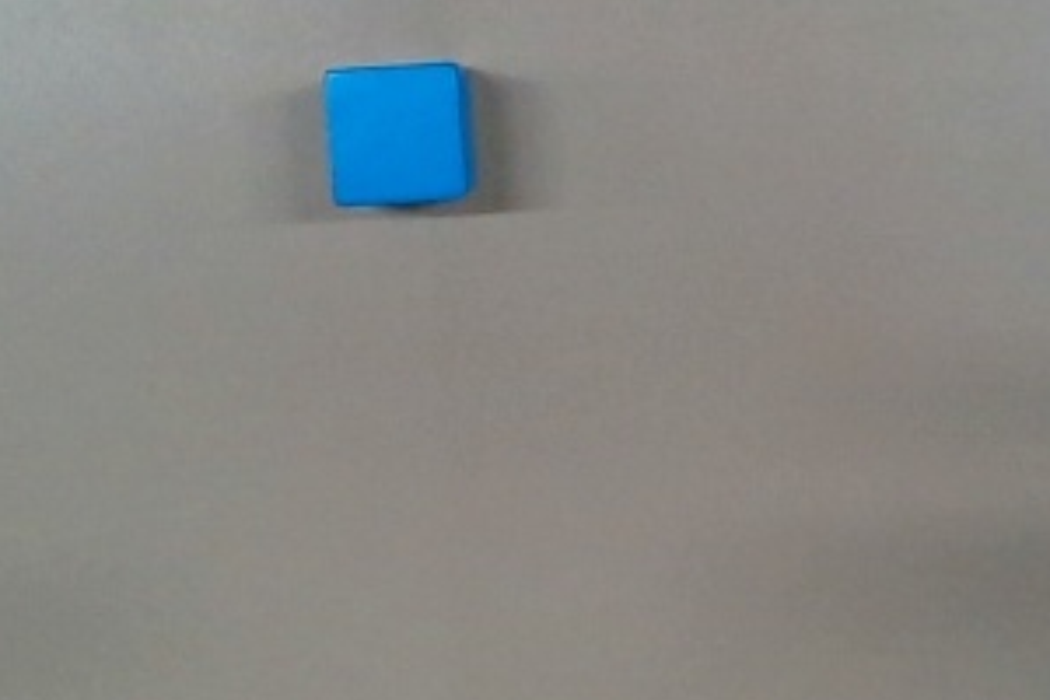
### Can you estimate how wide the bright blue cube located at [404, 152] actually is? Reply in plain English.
The physical width of the bright blue cube located at [404, 152] comes out to 5.0 cm.

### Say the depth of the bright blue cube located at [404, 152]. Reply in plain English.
The z-distance from the camera to the bright blue cube located at [404, 152] is 48.6 cm.

